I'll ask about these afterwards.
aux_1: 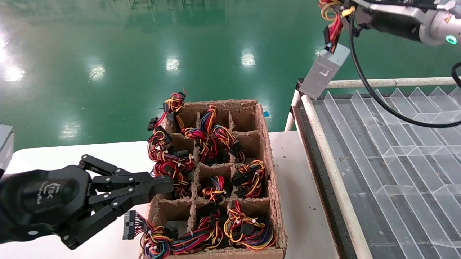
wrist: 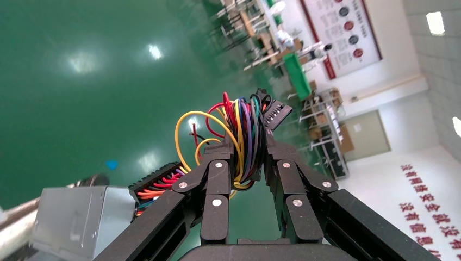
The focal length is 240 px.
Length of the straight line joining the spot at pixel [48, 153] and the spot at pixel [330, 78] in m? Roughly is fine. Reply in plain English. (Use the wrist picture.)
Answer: It's about 7.7 m.
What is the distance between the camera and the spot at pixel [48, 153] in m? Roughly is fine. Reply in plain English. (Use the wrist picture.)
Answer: I'd say 1.2 m.
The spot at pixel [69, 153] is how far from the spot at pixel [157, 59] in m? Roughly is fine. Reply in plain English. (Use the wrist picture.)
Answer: About 1.3 m.
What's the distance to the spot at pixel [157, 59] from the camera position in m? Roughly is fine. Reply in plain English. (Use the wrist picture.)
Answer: It's roughly 2.3 m from the lens.
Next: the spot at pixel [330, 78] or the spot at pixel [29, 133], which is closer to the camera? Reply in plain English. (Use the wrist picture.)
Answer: The spot at pixel [29, 133] is the nearer one.
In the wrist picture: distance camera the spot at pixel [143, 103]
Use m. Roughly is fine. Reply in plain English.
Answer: I'd say 2.0 m.
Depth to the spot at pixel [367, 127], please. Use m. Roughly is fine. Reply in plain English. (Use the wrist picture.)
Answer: It's about 7.7 m away.
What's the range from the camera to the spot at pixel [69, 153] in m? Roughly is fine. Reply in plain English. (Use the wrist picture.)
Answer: Estimated at 1.3 m.
